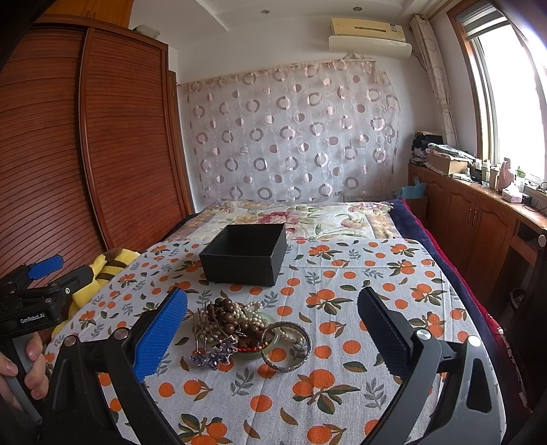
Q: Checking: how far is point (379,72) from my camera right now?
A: about 1.50 m
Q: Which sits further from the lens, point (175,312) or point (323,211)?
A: point (323,211)
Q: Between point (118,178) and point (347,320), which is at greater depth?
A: point (118,178)
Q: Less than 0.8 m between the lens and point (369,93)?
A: no
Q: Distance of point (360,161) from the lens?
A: about 1.96 m
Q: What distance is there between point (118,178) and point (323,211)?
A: about 1.25 m
